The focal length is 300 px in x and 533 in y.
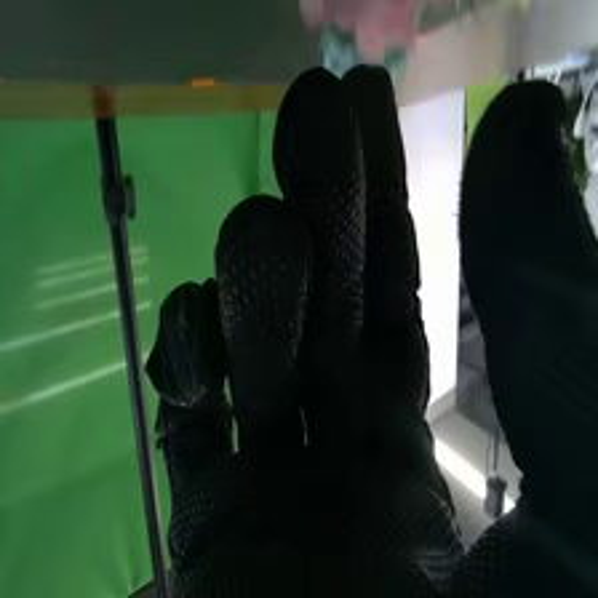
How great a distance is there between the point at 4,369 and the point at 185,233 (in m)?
0.624

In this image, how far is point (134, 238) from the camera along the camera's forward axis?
1.104 meters

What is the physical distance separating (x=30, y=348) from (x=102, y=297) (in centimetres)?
22.9

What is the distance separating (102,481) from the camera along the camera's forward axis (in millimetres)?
1177

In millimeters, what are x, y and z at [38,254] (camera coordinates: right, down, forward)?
(-885, -79, 1005)

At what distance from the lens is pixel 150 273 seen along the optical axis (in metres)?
1.145

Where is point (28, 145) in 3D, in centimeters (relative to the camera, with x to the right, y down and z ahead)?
(-88.2, -27.4, 96.4)

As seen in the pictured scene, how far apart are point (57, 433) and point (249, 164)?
0.921m

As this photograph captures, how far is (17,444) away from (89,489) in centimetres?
24.2

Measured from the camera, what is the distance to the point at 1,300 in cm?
97.2

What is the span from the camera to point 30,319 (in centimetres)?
101.1

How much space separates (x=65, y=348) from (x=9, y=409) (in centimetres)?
18.4

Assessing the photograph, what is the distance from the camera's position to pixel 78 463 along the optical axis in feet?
3.690

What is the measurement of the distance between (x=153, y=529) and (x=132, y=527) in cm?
103.1

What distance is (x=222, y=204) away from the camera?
126.6 centimetres

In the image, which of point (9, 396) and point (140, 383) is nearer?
point (140, 383)

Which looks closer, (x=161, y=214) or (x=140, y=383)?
(x=140, y=383)

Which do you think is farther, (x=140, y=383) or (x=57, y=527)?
(x=57, y=527)

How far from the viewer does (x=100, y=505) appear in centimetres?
118.0

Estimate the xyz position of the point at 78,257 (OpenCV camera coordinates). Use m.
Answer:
(-0.790, -0.078, 1.059)

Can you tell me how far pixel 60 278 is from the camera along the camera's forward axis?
3.412ft
